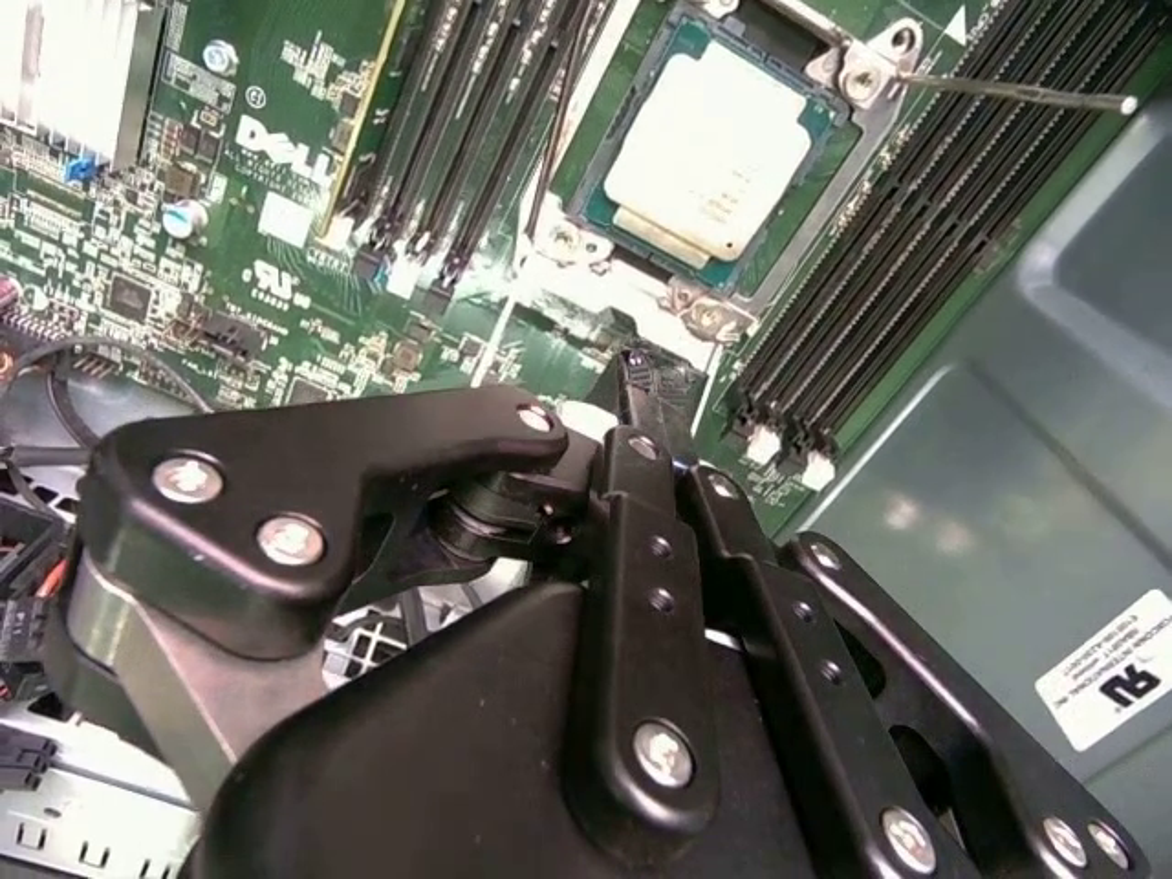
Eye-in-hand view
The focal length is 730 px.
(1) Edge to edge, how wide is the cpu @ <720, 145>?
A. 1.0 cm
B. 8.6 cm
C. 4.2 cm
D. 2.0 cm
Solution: C.
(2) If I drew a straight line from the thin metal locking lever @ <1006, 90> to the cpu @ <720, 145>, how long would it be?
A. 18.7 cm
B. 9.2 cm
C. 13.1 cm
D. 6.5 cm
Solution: D.
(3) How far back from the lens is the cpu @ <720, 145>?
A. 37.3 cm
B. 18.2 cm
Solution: B.
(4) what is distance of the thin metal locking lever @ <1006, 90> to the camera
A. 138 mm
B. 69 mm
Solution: A.
